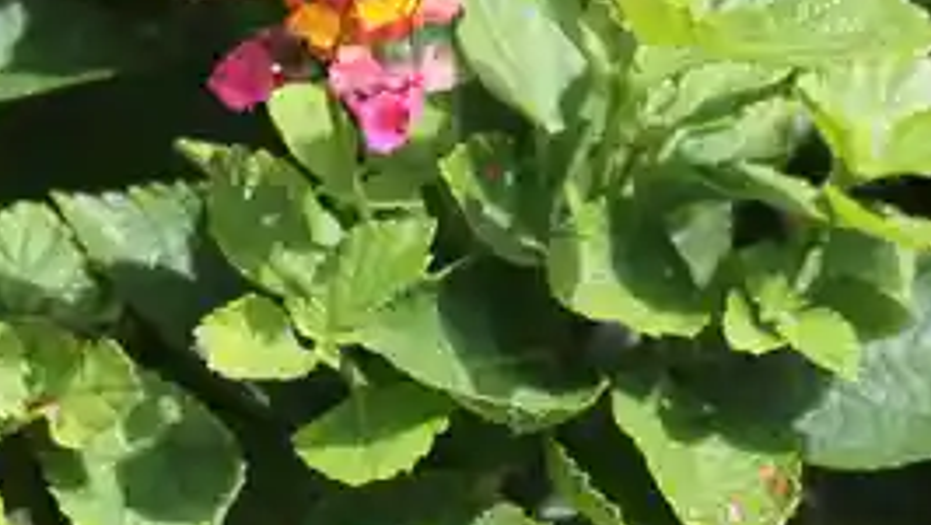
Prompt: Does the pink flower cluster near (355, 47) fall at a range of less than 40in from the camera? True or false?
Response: True.

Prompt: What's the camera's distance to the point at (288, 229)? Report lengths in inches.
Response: About 20.8in.

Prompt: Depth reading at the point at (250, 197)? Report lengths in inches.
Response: About 20.9in.

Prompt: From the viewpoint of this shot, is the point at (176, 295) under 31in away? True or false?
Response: True.

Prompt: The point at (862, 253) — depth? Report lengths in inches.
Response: About 21.4in.

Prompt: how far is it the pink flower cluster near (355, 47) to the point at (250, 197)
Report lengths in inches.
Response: About 1.0in.

